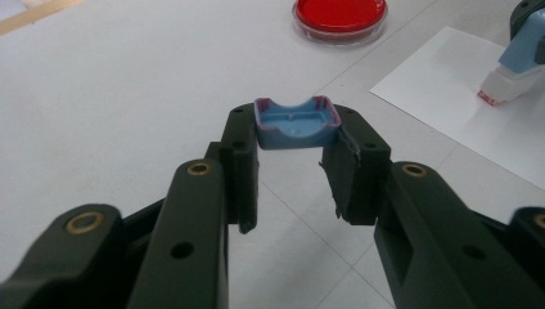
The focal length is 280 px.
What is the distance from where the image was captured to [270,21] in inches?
10.16

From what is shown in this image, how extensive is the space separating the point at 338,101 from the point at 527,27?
10.6cm

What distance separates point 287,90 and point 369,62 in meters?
0.069

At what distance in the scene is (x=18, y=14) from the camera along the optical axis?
0.346 metres

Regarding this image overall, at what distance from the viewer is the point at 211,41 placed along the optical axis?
24.8cm

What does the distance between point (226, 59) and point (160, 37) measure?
0.254 feet

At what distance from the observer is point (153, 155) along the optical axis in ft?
0.593

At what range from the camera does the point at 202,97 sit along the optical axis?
208 mm

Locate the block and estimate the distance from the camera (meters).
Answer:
(513, 68), 0.161 meters

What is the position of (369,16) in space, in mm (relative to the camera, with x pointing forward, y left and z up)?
(229, -80, 114)

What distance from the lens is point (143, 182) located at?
0.169 metres

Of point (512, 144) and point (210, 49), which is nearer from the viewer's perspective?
point (512, 144)

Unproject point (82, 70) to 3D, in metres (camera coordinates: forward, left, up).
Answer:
(0.240, 0.165, 0.073)

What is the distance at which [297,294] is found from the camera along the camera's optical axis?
128mm

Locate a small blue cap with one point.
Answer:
(296,121)

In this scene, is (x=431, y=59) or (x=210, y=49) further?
(x=210, y=49)

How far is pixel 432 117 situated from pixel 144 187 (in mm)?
186

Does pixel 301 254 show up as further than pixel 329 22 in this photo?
No

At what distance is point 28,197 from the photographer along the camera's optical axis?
0.556 feet
